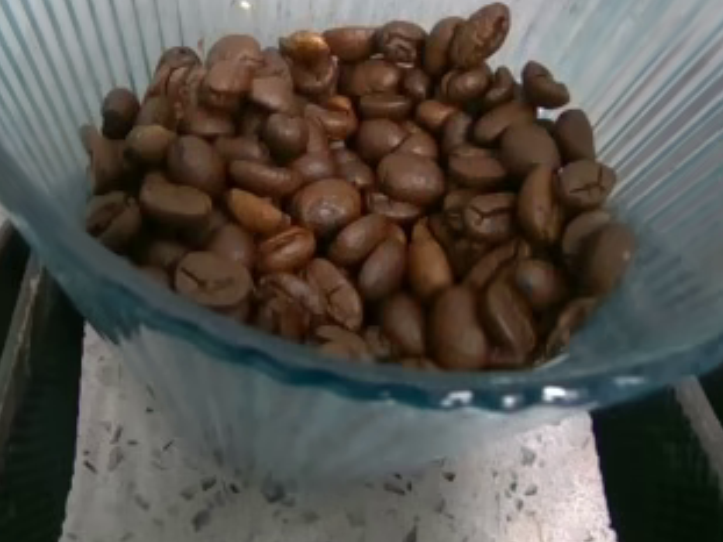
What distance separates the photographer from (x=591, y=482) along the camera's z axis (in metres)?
0.160

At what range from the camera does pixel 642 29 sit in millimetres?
123

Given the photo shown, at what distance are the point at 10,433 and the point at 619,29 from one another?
0.359ft

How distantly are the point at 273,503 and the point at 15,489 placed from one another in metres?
0.076

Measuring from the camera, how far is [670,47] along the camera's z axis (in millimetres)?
120

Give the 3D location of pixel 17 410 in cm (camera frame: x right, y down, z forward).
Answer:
(-3.7, 1.5, 7.6)

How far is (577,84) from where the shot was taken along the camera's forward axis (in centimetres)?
13.6

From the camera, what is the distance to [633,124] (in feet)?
0.418

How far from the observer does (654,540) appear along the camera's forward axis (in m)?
0.096

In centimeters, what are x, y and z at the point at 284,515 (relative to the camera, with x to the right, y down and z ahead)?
(-1.5, 4.7, 14.5)

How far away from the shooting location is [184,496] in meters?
0.142

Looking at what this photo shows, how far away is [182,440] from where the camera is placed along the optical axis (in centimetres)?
14.6

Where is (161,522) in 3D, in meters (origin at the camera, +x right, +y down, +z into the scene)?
(-0.038, 0.047, 0.140)

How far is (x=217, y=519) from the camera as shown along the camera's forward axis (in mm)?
142
